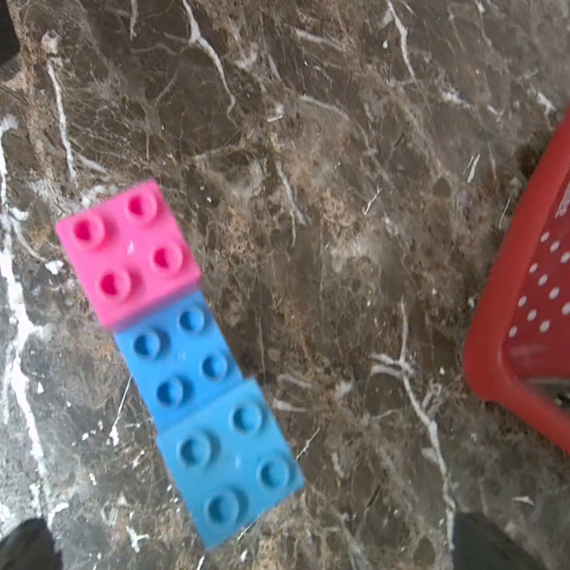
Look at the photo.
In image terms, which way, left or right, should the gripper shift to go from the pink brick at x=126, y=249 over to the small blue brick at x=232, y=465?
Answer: right
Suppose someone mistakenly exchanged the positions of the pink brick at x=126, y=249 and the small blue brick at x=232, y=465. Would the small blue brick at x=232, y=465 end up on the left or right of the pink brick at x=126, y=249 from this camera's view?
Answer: left
